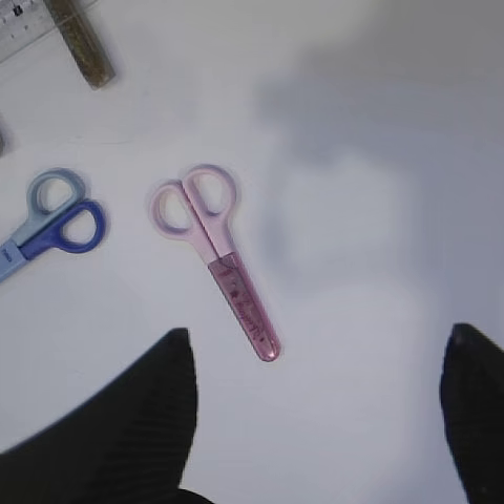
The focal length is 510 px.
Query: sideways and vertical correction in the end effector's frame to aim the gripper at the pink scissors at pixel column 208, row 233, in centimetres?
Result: 6.1 cm to the left, 5.4 cm down.
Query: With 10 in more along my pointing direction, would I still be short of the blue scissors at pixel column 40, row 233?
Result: Nope.
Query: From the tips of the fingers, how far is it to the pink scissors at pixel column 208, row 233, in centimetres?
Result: 19.8 cm.
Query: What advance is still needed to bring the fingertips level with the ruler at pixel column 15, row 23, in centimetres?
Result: 23.9 cm.
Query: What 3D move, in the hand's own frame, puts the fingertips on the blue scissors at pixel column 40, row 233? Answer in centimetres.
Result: 16.5 cm to the left, 5.8 cm down, 19.2 cm forward.
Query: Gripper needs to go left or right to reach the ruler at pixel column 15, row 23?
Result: Left.
